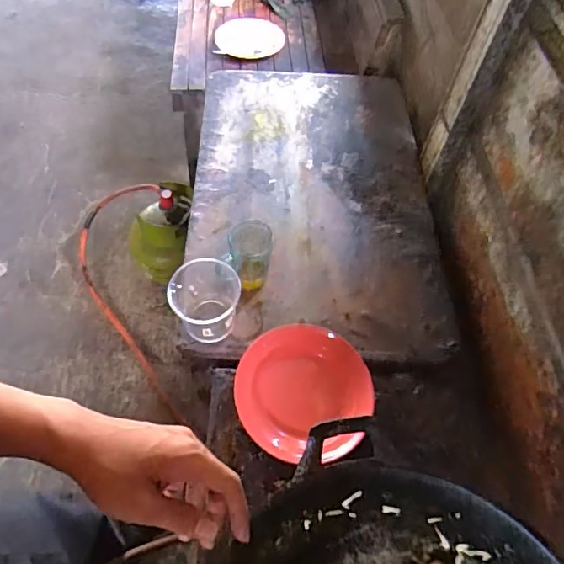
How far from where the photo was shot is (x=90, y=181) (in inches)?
76.48

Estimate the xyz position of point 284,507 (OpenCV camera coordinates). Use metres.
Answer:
(0.000, 0.240, 0.582)

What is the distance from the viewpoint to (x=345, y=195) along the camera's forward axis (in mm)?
1057

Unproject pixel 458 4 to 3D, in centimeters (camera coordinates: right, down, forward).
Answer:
(38.9, -61.6, 109.0)

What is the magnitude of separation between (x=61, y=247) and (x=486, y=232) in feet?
4.237

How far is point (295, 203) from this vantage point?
1.054m

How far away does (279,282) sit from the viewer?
0.952m

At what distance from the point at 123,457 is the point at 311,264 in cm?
66.4

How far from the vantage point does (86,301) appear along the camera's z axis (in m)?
1.531

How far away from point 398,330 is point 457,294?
0.132 metres

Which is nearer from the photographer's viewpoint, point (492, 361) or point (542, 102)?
point (542, 102)

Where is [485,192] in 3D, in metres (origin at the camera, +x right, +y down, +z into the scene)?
(0.364, -0.166, 0.933)

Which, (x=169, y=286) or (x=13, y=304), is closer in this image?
(x=169, y=286)

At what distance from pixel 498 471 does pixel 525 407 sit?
107mm

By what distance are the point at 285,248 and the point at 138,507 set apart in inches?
26.68

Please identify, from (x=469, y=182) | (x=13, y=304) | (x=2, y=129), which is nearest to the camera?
(x=469, y=182)

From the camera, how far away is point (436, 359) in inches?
35.23

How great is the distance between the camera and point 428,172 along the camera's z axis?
3.489 feet

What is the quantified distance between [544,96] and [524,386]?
430 millimetres

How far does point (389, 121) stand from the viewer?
1.174 meters

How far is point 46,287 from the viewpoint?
1.552 m

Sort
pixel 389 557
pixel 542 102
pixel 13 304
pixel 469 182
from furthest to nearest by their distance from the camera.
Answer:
pixel 13 304
pixel 469 182
pixel 542 102
pixel 389 557

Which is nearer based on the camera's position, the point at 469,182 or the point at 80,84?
the point at 469,182
